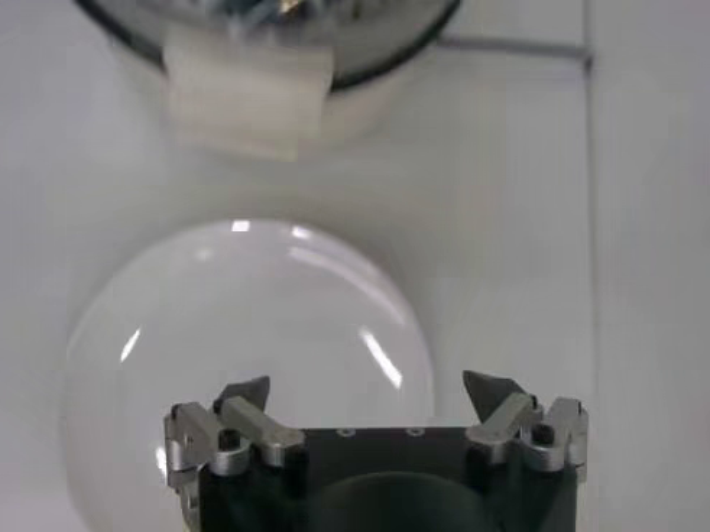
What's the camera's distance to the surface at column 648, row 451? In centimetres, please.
47.4 cm

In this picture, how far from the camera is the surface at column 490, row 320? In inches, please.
18.2 in

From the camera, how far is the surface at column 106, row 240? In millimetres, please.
408 mm

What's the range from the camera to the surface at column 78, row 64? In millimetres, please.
418 mm

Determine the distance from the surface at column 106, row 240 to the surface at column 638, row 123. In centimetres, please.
54.0 cm

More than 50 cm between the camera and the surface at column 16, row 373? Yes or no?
no

